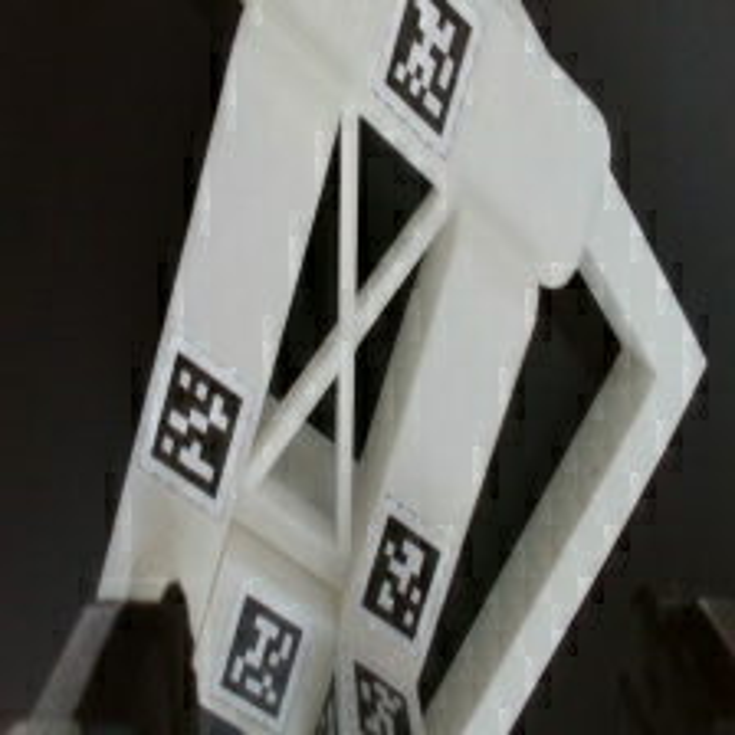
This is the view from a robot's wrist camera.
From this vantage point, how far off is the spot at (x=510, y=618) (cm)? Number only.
27.2
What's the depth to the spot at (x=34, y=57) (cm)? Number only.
21.9
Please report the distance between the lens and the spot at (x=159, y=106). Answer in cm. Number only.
22.9
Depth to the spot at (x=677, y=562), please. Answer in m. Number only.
0.306
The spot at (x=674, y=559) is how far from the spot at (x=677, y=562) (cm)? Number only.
0.3
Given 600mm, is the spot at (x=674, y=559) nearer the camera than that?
Yes.
